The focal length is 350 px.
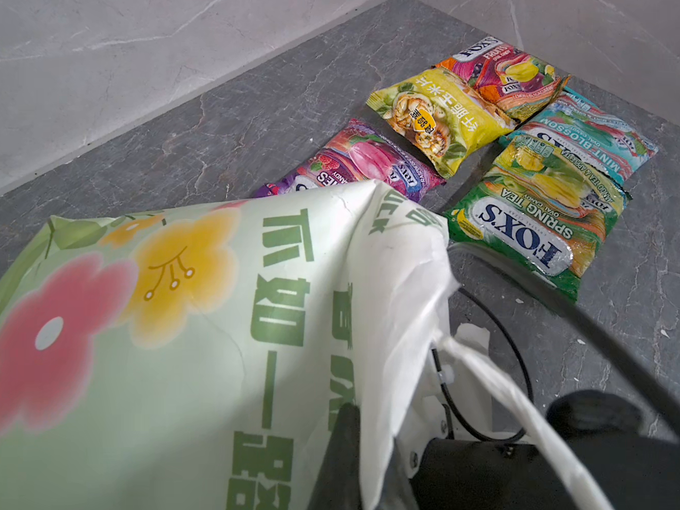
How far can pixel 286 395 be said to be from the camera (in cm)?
10.4

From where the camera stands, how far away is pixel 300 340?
0.107 metres

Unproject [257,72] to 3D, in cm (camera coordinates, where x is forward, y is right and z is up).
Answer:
(47.7, -11.4, 24.1)

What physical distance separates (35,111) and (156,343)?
408mm

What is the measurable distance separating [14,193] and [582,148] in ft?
1.986

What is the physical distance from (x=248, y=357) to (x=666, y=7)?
0.644 metres

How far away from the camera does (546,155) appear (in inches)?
13.81

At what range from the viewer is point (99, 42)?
0.377 meters

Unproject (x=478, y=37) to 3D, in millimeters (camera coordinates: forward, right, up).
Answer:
(528, 228, 334)

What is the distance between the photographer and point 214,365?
0.108 meters

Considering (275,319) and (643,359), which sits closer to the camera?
(275,319)

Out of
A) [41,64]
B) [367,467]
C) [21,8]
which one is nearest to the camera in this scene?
[367,467]

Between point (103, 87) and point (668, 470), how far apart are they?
1.725 feet

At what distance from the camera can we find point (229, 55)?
1.589 ft

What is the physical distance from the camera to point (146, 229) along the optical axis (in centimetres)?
14.1

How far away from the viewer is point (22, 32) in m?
0.334

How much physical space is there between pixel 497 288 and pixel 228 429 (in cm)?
28.1

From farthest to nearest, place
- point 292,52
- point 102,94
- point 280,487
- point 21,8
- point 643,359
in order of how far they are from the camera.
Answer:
point 292,52, point 102,94, point 21,8, point 643,359, point 280,487

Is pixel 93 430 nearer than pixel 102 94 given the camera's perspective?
Yes

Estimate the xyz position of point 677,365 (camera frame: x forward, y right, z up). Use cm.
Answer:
(27.8, 28.5, -8.7)

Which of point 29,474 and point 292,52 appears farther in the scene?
point 292,52

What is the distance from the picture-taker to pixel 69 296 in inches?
5.25

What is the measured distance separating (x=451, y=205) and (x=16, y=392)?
1.135ft
